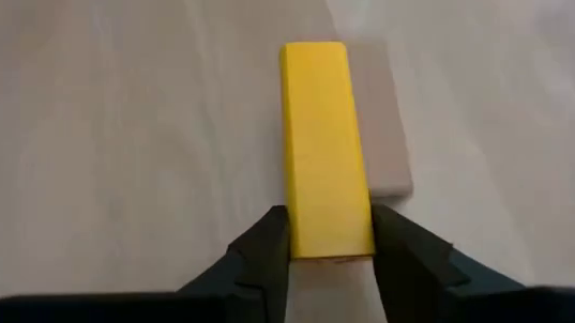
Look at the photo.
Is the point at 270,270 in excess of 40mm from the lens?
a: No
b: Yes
b
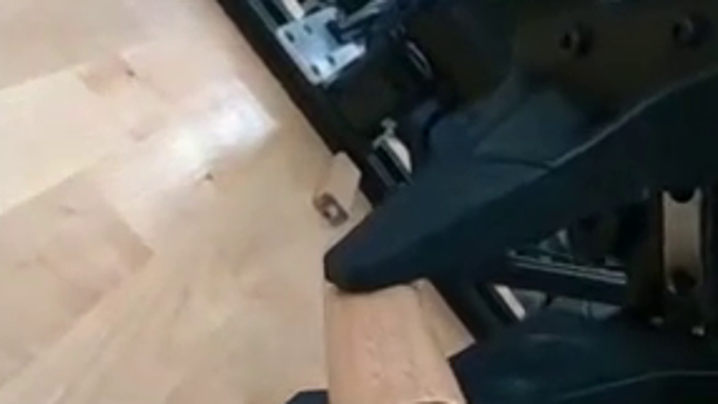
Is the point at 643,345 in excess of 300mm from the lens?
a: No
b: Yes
a
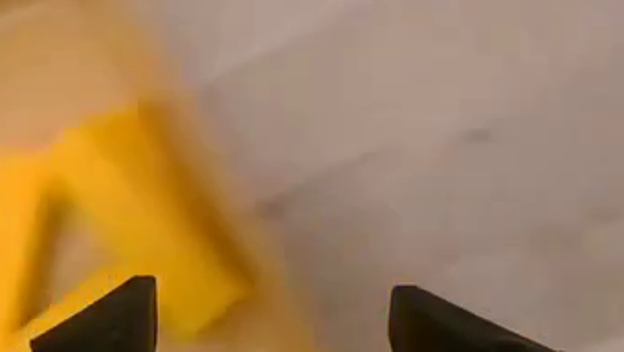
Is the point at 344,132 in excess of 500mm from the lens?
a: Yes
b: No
b
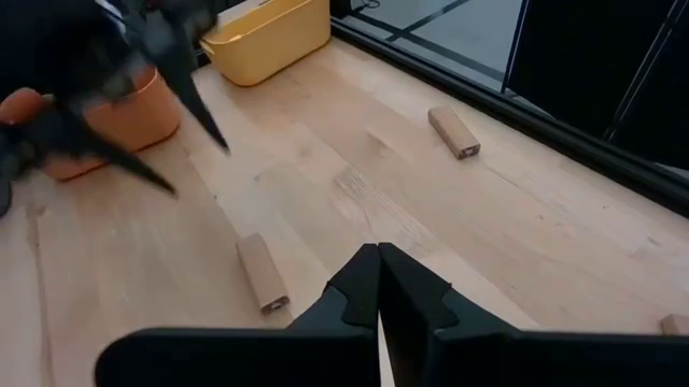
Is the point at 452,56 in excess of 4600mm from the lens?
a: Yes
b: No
b
